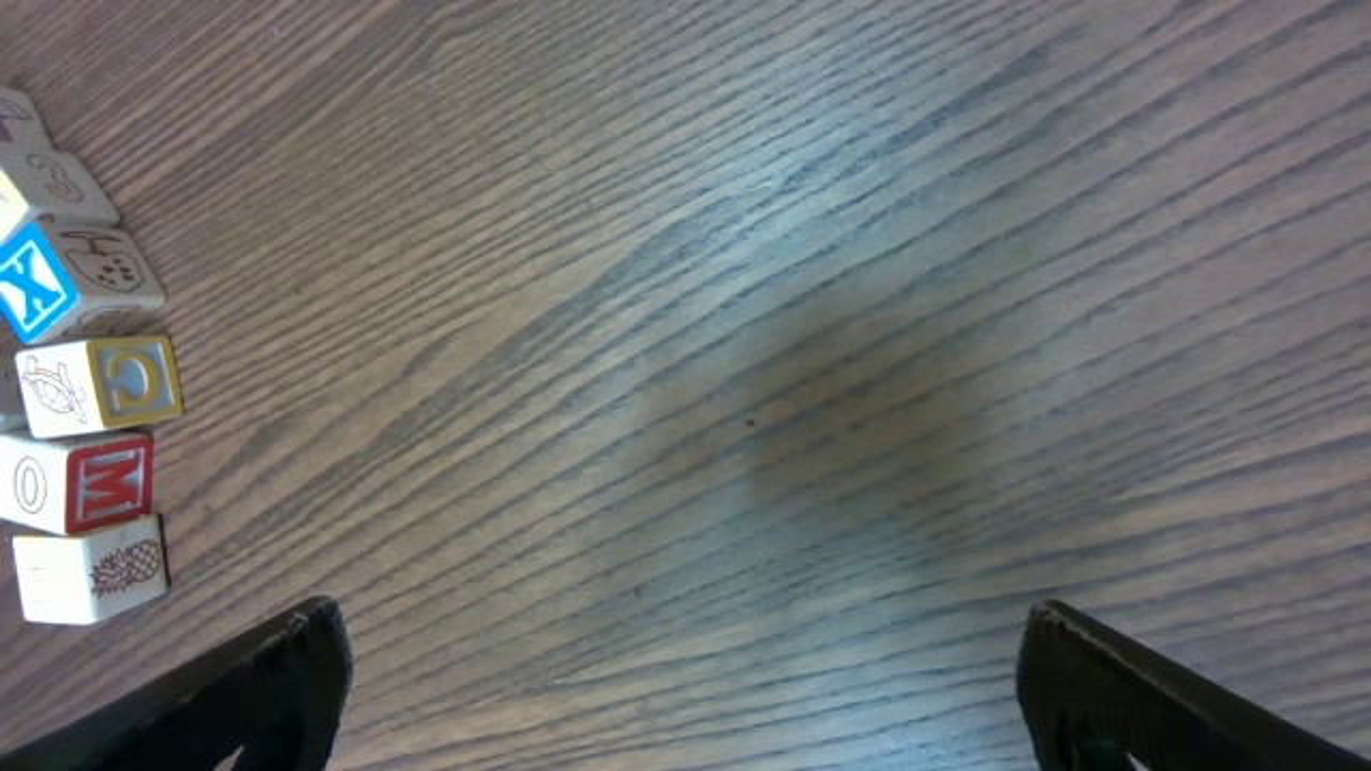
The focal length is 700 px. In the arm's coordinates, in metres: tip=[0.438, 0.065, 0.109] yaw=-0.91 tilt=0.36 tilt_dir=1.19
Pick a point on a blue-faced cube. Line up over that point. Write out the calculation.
Blue-faced cube: at (78, 281)
Spot straight below the gripper: (754, 455)
Error right in the picture ≈ -0.215 m
Error up in the picture ≈ 0.052 m
Picture right, in the arm's axes = (cos(yaw), sin(yaw)) = (cos(-0.91), sin(-0.91)) = (0.614, -0.790)
Picture up, in the arm's axes = (-sin(yaw), cos(yaw)) = (0.790, 0.614)
Move = error right × picture right + error up × picture up = -0.215 × (0.614, -0.790) + 0.052 × (0.790, 0.614) = (-0.091, 0.202) m
New position = tip + move = (0.438, 0.065) + (-0.091, 0.202) = (0.347, 0.267) m
Distance to move = √((-0.091)² + 0.202²) = 0.222 m
Already lined up (within 0.02 m)? 0.222 ≥ 0.02, so no
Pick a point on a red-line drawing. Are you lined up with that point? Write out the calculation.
Red-line drawing: at (131, 564)
Spot straight below the gripper: (754, 455)
Error right in the picture ≈ -0.220 m
Error up in the picture ≈ -0.049 m
Picture right, in the arm's axes = (cos(yaw), sin(yaw)) = (cos(-0.91), sin(-0.91)) = (0.614, -0.790)
Picture up, in the arm's axes = (-sin(yaw), cos(yaw)) = (0.790, 0.614)
Move = error right × picture right + error up × picture up = -0.220 × (0.614, -0.790) + (-0.049) × (0.790, 0.614) = (-0.174, 0.144) m
New position = tip + move = (0.438, 0.065) + (-0.174, 0.144) = (0.264, 0.209) m
Distance to move = √((-0.174)² + 0.144²) = 0.226 m
Lined up (within 0.02 m)? 0.226 ≥ 0.02, so no
